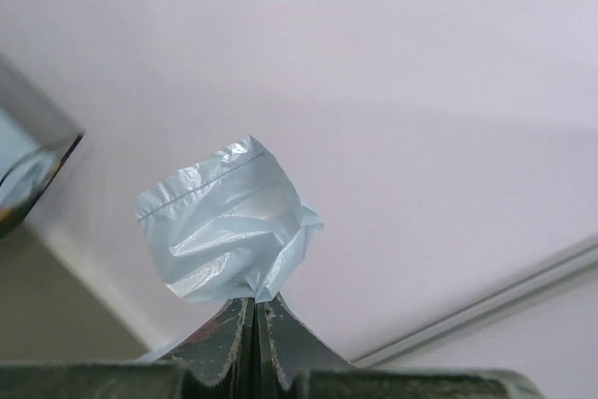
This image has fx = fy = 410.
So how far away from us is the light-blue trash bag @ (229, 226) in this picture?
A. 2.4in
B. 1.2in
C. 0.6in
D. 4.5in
D
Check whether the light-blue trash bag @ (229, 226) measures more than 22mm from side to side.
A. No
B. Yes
B
